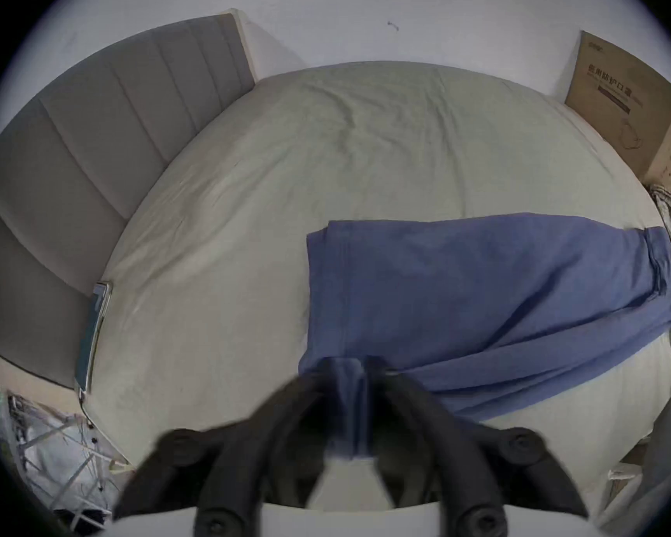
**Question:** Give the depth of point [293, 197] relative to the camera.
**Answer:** 22.4 centimeters

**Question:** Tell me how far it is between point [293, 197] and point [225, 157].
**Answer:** 19.2 centimeters

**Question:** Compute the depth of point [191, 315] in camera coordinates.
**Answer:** 17.3 centimeters

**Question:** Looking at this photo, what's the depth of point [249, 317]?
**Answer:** 16.4 centimeters

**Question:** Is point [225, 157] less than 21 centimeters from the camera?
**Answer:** No

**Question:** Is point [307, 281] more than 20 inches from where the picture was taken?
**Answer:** No

